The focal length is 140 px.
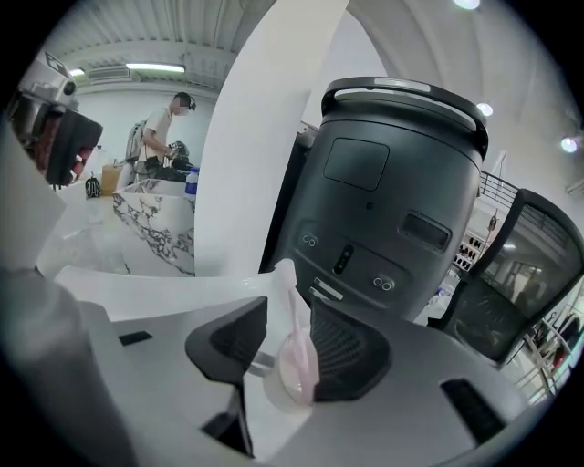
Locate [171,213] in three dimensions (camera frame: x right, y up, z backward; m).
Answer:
(-0.575, 0.080, -0.524)

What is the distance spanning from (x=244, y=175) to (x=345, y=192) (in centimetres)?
27.5

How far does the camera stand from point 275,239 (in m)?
0.56

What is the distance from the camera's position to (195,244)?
14.23 inches

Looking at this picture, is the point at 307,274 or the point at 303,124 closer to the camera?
the point at 307,274

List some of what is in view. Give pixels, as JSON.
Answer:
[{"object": "clear cup", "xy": [291, 378]}, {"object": "pale pink toothbrush", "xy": [291, 306]}]

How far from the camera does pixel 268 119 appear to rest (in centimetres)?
30.7

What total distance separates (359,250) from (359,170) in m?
0.20

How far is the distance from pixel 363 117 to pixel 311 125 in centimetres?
52.5

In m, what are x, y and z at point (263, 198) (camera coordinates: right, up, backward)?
(-0.091, 0.100, -0.413)

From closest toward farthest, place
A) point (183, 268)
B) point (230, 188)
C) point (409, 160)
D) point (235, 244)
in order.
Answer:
1. point (409, 160)
2. point (230, 188)
3. point (235, 244)
4. point (183, 268)

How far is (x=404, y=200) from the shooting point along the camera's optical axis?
0.843ft

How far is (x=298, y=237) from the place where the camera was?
444 mm

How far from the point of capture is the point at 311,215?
41.1cm

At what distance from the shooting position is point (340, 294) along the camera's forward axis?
1.188 feet

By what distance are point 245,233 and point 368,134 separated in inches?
17.94

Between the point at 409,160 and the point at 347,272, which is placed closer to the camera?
the point at 409,160

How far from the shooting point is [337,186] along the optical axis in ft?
1.16
